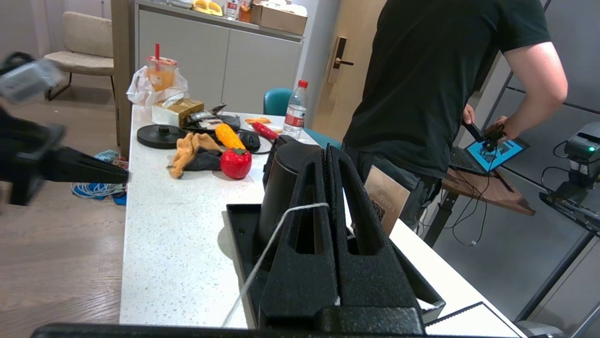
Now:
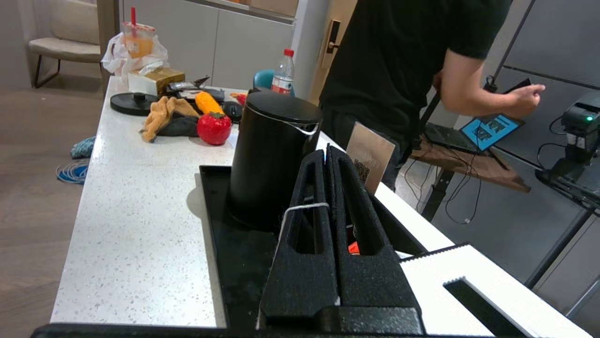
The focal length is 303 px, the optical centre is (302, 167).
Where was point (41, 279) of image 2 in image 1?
[61, 295]
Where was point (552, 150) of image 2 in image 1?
[556, 173]
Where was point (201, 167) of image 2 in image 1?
[228, 205]
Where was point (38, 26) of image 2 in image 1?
[52, 40]
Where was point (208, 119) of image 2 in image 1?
[231, 156]
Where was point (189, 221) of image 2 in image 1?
[222, 263]
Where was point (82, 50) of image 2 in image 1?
[94, 64]
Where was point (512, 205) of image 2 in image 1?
[517, 225]
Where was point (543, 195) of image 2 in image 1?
[547, 216]
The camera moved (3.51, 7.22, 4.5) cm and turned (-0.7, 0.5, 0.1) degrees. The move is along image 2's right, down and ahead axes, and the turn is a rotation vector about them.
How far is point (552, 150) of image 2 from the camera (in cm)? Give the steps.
Match in image 1: (556, 173)
Lens distortion: small
Without the rotation = (556, 173) rotated by (0.7, -0.5, -0.1) degrees = (551, 169)
Parallax in y = 169 - 150 = 19 px
Pixels from centre = 169 - 167 = 2 px
Depth = (focal length * move down - pixels from centre * move ahead) / parallax = (303 * 7.22 - 2 * 4.5) / 19 = (2187.66 - 9) / 19 = 2178.66 / 19 = 114.7 cm
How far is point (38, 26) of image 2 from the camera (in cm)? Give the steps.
Match in image 1: (52, 40)
Lens distortion: small
Without the rotation = (52, 40) rotated by (0.7, -0.5, -0.1) degrees = (46, 35)
Parallax in y = 35 - 26 = 9 px, too small to triangulate
Depth ~ 307.2 cm
